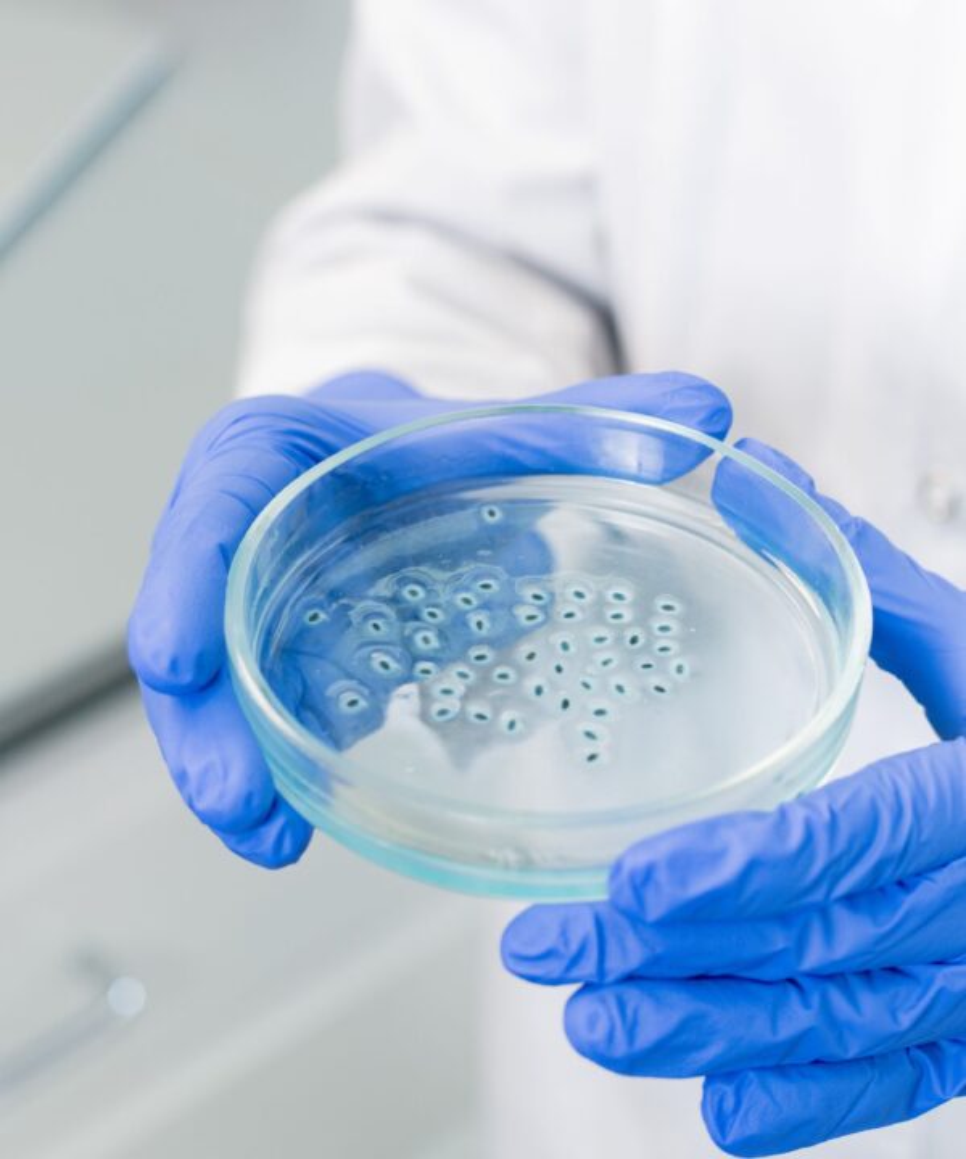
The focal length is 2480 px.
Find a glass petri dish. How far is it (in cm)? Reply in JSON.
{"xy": [540, 641], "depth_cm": 41.1}
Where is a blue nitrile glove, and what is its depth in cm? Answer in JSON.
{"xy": [216, 536], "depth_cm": 42.2}
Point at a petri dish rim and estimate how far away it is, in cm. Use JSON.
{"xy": [538, 818], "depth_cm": 36.1}
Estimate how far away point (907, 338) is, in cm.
46.9
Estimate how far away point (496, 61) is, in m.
0.555
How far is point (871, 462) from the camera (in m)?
0.483
